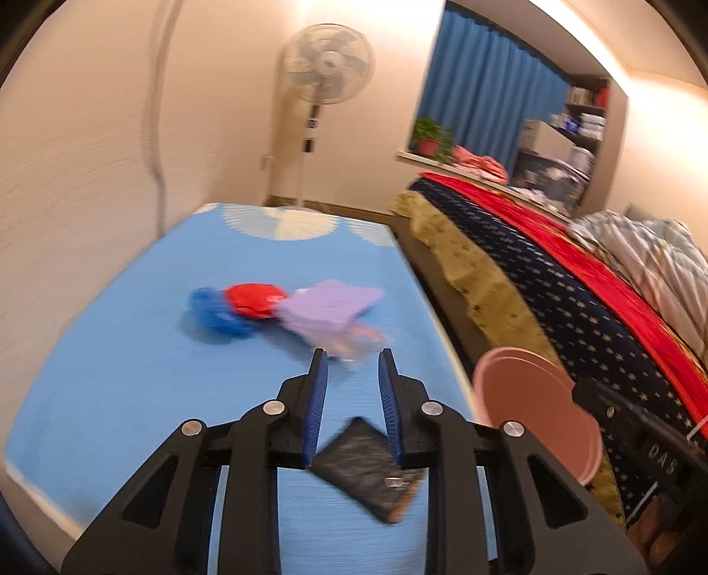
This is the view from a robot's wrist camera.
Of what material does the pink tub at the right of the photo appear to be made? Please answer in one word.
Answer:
Plastic
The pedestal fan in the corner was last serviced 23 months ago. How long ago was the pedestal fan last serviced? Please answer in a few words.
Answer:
23 months ago
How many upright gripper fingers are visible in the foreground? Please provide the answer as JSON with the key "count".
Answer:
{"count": 2}
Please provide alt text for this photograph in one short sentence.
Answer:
A robotic gripper is positioned before a blue-covered surface bearing several crumpled, colourful items, with a fan in the background.
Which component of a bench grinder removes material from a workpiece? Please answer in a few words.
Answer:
The rotating abrasive wheel
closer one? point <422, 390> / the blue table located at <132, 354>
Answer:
Point <422, 390>
